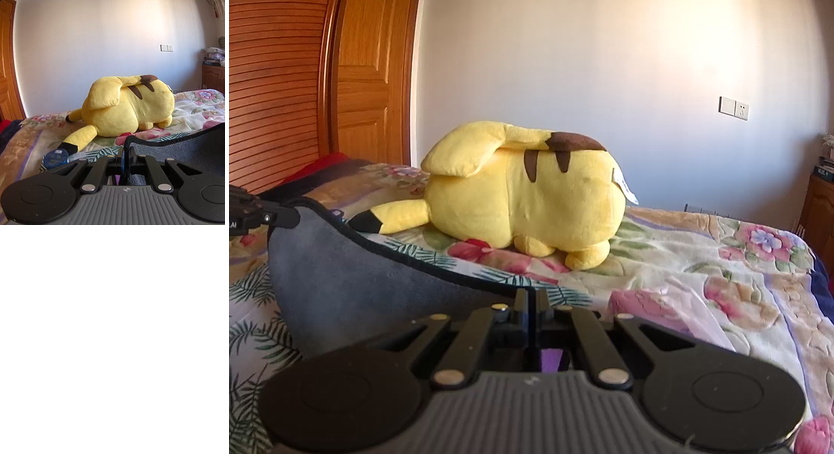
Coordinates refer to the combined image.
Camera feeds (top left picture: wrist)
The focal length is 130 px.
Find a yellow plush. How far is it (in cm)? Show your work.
Pixel: (130, 105)
Edge pixels: (103, 77), (119, 135)
Size in pixels = √((119 - 103)² + (135 - 77)²) = 60 px
Physical size ≈ 22.4 cm
Depth = focal length × physical size / size in pixels = 130 × 22.4 / 60 = 48.5 cm
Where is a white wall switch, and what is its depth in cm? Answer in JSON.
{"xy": [166, 47], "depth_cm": 134.3}
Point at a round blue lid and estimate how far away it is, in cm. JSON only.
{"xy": [56, 156], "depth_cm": 26.4}
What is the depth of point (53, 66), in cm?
119.1
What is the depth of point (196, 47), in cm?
137.5
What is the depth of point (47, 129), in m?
0.531
